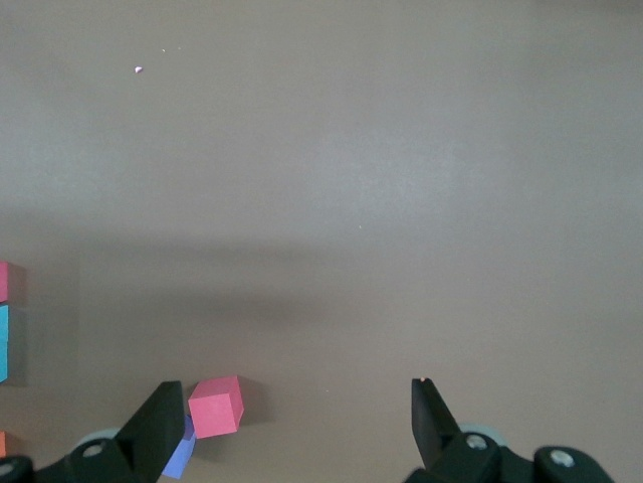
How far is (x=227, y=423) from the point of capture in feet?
1.784

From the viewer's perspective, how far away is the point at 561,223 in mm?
575

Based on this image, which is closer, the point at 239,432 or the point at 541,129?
the point at 541,129

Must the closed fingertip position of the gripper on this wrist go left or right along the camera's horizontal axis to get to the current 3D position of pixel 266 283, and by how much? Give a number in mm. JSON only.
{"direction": "left", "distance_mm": 75}

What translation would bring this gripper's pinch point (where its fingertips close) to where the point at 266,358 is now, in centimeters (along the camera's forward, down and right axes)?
(43.3, 11.7, -7.7)

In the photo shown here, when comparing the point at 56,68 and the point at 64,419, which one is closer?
the point at 56,68

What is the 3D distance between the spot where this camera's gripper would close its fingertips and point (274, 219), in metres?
0.429

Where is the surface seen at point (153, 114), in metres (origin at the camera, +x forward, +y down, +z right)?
(0.564, -0.188, -0.249)

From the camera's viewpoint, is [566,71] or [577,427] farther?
[577,427]

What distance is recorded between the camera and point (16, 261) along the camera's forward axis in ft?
1.917

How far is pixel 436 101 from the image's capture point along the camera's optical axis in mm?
560

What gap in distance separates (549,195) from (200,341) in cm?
56.8

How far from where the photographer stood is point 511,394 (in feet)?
1.967

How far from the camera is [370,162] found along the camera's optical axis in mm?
569

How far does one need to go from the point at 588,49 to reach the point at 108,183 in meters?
0.725

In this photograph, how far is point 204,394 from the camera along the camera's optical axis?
1.802 ft

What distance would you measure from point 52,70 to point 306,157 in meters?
0.389

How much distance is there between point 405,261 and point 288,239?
0.177 m

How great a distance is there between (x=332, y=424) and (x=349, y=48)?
564 millimetres

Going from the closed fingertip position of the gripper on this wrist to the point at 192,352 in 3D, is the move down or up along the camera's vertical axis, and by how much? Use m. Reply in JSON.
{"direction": "down", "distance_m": 0.109}

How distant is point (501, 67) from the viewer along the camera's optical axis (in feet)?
1.823

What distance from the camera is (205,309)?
0.590 meters

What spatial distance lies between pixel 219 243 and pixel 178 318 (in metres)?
0.133

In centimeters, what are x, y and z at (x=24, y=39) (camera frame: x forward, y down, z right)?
(55.5, -29.2, -43.0)

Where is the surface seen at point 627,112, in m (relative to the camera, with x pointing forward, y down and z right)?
(0.560, -0.190, 0.441)
